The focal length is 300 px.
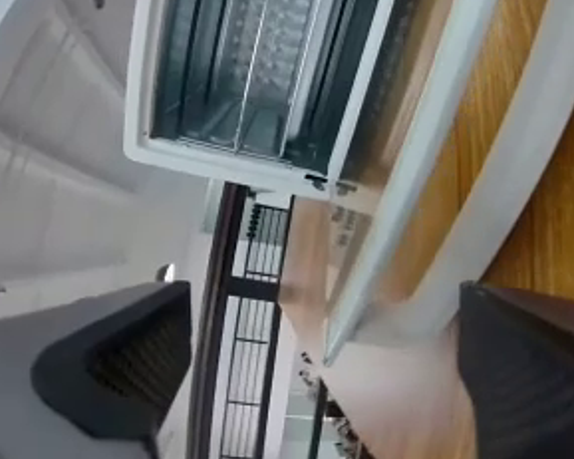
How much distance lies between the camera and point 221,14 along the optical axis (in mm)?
374

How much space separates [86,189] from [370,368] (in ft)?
17.412

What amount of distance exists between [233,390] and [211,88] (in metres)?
6.393

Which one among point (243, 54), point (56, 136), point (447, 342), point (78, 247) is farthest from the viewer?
point (78, 247)

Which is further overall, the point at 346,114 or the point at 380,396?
the point at 346,114

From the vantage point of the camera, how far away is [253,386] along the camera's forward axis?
580.4cm

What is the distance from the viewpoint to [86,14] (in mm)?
2677

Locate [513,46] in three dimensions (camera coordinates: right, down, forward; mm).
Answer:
(113, -83, 105)

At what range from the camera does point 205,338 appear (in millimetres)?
955

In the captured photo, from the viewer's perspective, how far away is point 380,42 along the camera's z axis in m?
0.237

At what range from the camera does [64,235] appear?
13.448ft

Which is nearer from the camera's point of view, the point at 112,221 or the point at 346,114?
the point at 346,114

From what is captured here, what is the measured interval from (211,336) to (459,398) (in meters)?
0.917

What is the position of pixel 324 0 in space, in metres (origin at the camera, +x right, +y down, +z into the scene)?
(0.034, -0.216, 0.230)

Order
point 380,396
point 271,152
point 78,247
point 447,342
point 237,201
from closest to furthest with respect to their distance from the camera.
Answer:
point 447,342, point 380,396, point 271,152, point 237,201, point 78,247

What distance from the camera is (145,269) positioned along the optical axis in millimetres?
5902

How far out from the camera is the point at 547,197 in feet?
0.308

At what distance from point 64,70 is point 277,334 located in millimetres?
3998

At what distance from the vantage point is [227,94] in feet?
1.573

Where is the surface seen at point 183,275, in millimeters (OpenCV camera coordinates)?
(-2003, 936, 5965)

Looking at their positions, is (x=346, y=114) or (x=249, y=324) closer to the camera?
(x=346, y=114)

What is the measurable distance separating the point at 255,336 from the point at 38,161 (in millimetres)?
4502

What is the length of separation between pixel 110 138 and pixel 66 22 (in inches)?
88.91
